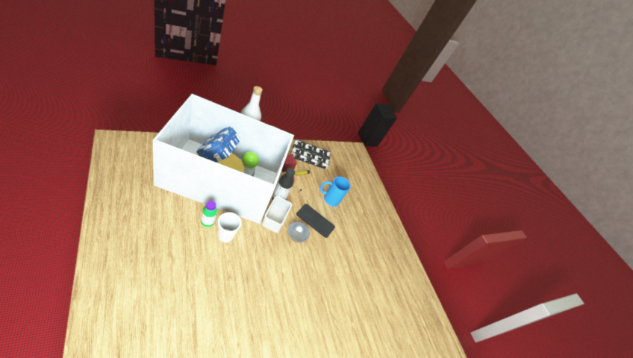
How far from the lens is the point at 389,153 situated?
2.83 metres

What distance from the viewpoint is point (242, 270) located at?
102.9 cm

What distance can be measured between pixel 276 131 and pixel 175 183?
1.259 feet

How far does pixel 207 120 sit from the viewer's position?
1.20 meters

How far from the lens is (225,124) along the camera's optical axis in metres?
1.20

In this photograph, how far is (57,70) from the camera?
6.998ft

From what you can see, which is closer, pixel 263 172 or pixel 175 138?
pixel 175 138

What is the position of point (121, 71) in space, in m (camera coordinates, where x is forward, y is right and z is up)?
(2.328, -1.399, 0.773)

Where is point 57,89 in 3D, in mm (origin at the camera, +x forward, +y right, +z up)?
(2041, -1624, 565)

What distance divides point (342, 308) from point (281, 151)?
0.60 metres

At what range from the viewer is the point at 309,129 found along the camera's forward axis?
2657 mm

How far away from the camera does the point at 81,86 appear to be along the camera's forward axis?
6.946 feet

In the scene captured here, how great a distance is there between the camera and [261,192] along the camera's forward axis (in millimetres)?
1030

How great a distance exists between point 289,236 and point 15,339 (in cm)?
113.7

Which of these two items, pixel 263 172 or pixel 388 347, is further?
pixel 263 172

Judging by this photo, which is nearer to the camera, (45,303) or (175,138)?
(175,138)

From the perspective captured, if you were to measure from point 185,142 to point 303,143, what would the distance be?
1.597 ft
